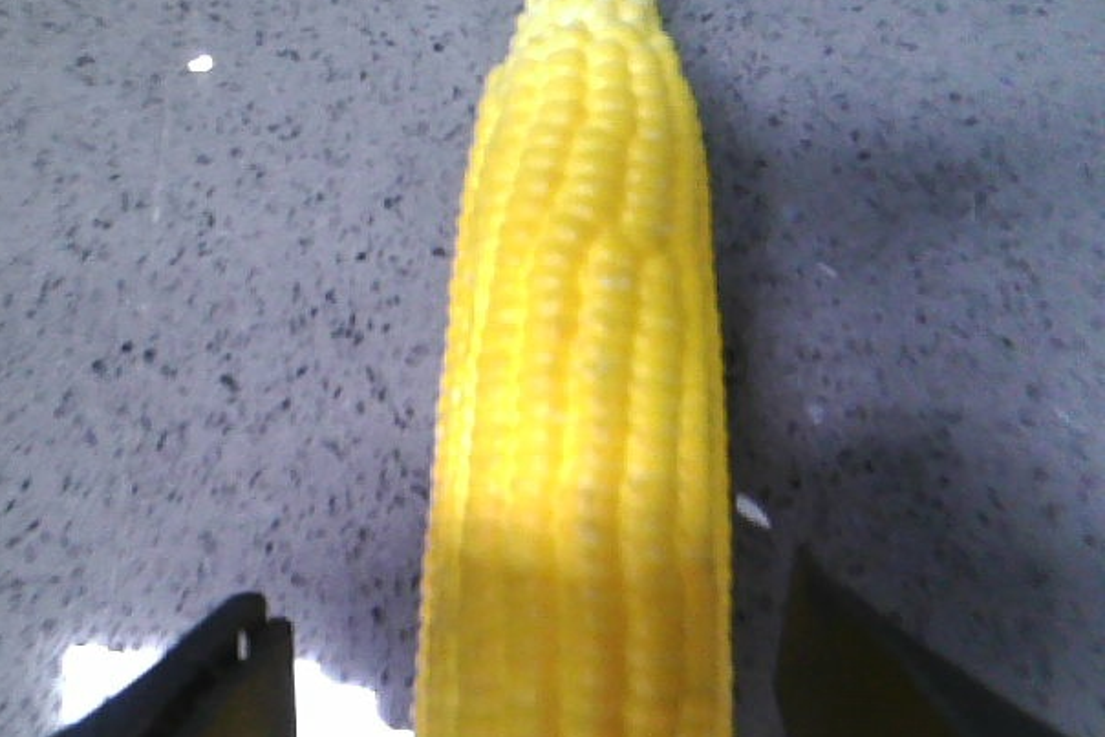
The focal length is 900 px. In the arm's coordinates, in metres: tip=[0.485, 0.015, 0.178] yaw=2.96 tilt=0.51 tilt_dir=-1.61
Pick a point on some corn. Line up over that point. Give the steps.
Corn: pixel (575, 704)
Spot straight below the gripper: (543, 640)
Error right in the image ≈ 0.005 m
Error up in the image ≈ -0.008 m
Image right, in the arm's axes = (cos(yaw), sin(yaw)) = (cos(2.96), sin(2.96)) = (-0.984, 0.181)
Image up, in the arm's axes = (-sin(yaw), cos(yaw)) = (-0.181, -0.984)
Move = error right · image right + error up · image up = 0.005 · (-0.984, 0.181) + (-0.008) · (-0.181, -0.984) = (-0.003, 0.009) m
Goal = tip + move = (0.485, 0.015) + (-0.003, 0.009) = (0.482, 0.024) m
Distance to move = √((-0.003)² + 0.009²) = 0.009 m
Lined up before the move (within 0.02 m)? 0.009 < 0.02, so yes
